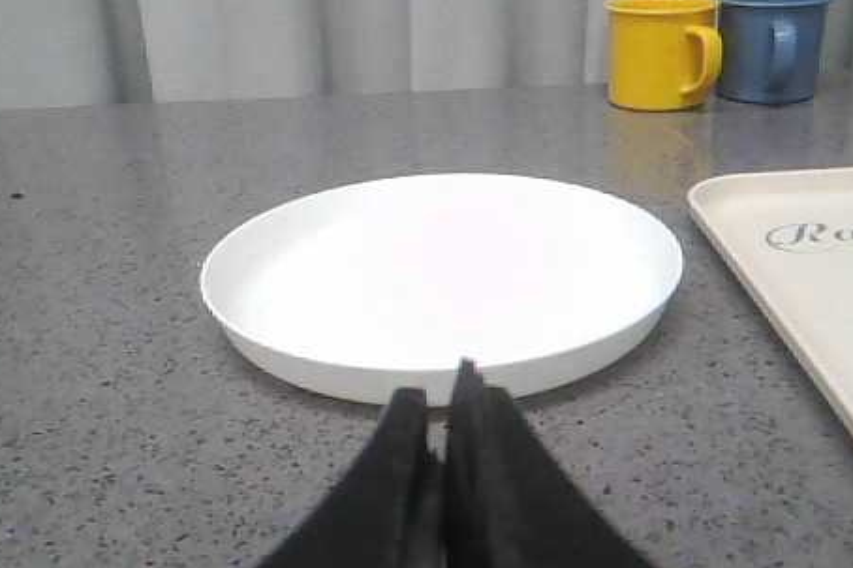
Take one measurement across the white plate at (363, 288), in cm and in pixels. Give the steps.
Physical size ≈ 17.2 cm
Edge pixels: (206, 302), (679, 277)
Size in pixels = √((679 − 206)² + (302 − 277)²) = 474 px
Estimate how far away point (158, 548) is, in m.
0.237
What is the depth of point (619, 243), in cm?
39.2
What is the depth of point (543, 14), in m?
0.709
